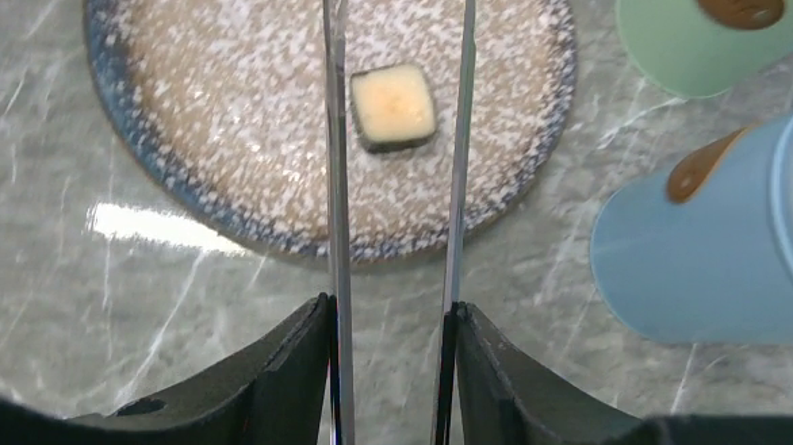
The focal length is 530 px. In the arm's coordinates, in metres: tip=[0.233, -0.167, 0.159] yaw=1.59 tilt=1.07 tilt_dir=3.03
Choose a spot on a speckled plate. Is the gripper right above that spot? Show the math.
Speckled plate: pixel (205, 39)
Going straight down, the gripper lands at: (342, 326)
Offset right in the image: about -0.083 m
Offset up in the image: about 0.155 m
Image right, in the arm's axes = (cos(yaw), sin(yaw)) = (cos(1.59), sin(1.59)) = (-0.019, 1.000)
Image up, in the arm's axes = (-sin(yaw), cos(yaw)) = (-1.000, -0.019)
Move = offset right * image right + offset up * image up = -0.083 * (-0.019, 1.000) + 0.155 * (-1.000, -0.019) = (-0.153, -0.086) m
Goal = tip + move = (0.233, -0.167) + (-0.153, -0.086) = (0.080, -0.253) m
Distance to move = sqrt((-0.153)^2 + (-0.086)^2) = 0.176 m
Lined up (within 0.02 m)? 0.176 >= 0.02, so no
